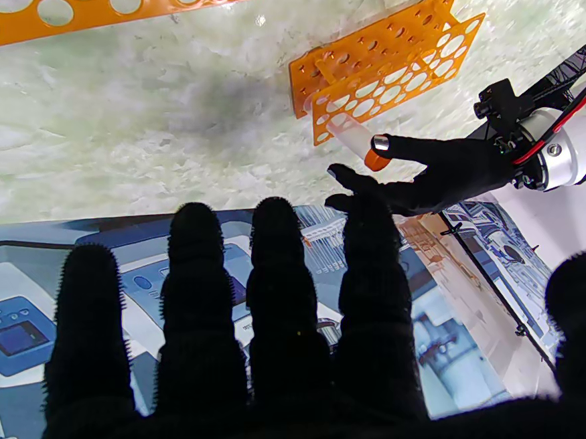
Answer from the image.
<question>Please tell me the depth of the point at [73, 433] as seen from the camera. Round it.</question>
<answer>around 3 inches</answer>
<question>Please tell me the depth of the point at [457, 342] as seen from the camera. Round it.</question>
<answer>around 47 inches</answer>
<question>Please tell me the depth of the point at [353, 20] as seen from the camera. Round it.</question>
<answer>around 15 inches</answer>
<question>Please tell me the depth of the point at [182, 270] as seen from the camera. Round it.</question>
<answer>around 4 inches</answer>
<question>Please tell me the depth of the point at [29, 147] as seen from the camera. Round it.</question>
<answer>around 12 inches</answer>
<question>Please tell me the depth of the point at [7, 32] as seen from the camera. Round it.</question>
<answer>around 7 inches</answer>
